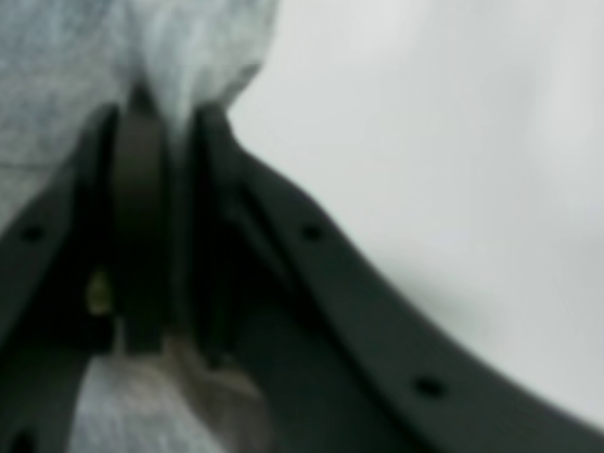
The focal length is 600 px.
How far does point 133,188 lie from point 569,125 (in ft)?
0.430

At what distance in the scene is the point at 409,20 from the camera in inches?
6.93

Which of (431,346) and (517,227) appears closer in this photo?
(431,346)

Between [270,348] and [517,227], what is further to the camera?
[517,227]

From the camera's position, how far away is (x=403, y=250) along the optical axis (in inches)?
6.90

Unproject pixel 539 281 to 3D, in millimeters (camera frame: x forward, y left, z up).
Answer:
(176, -61, -14)

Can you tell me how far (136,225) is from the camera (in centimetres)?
9.0

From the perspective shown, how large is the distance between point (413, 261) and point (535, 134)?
0.155 ft

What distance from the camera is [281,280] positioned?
8.2 cm

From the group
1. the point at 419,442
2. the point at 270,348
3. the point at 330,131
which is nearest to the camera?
the point at 419,442

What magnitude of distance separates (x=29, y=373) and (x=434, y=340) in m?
0.048

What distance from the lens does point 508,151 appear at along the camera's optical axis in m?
0.176

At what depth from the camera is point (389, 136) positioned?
17.6 cm

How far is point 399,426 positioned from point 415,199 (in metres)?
0.120

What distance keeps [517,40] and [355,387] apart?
14.0 cm

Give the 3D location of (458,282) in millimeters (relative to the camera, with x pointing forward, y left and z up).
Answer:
(176, -40, -15)

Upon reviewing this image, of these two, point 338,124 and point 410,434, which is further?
point 338,124

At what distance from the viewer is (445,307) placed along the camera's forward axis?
0.576 ft

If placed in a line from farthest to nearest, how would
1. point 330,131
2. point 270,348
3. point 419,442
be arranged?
point 330,131
point 270,348
point 419,442

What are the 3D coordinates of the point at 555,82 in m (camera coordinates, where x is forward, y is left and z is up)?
(0.177, -0.067, 0.040)

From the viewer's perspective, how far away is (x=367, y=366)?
0.065 metres

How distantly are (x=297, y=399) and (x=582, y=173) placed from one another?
0.410ft

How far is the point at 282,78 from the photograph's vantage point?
17.5 cm
